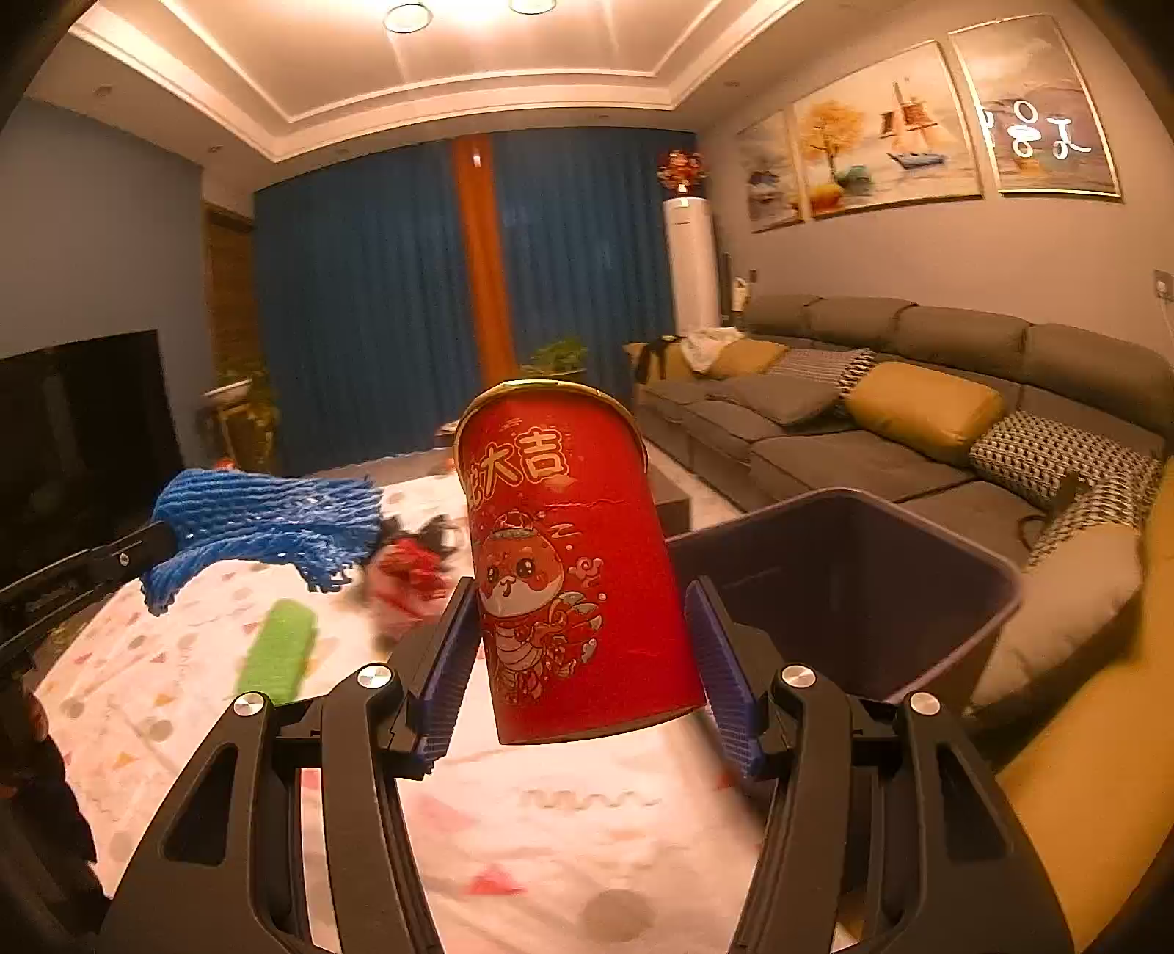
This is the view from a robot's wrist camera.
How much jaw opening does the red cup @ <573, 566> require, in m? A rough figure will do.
~0.04 metres.
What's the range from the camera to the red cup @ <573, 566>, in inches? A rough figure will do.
~4 inches.
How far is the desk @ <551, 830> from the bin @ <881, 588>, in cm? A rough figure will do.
~33 centimetres.
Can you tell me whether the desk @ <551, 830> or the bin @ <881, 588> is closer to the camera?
The desk.
